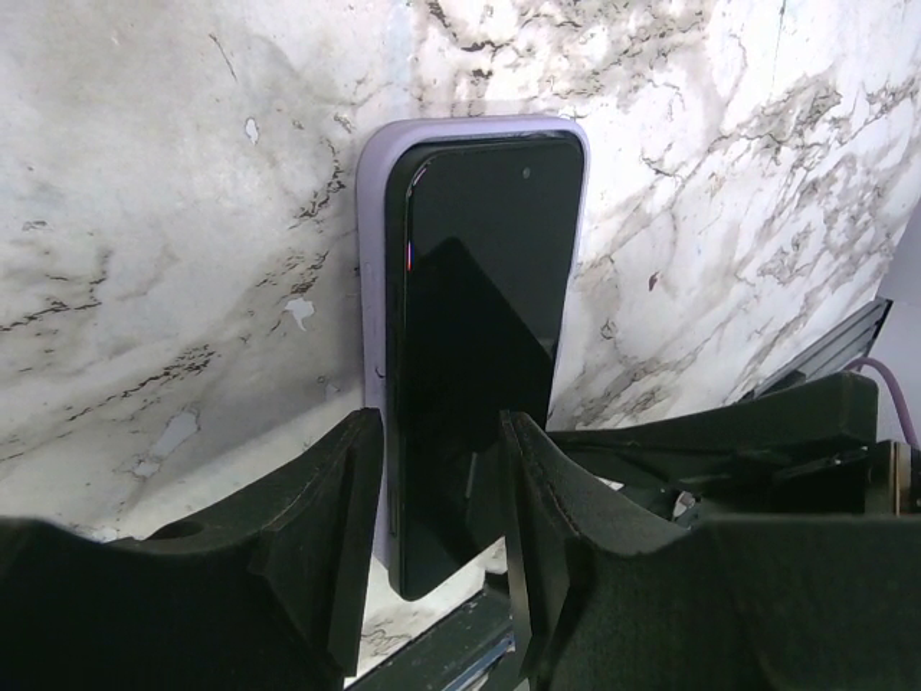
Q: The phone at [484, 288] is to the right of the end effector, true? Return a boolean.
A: True
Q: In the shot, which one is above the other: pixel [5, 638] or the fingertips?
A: The fingertips.
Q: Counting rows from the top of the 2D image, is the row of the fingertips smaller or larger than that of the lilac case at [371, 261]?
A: Larger.
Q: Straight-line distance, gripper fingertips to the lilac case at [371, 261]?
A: 0.046m.
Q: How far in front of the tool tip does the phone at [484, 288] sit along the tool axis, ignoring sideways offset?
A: 0.034m.
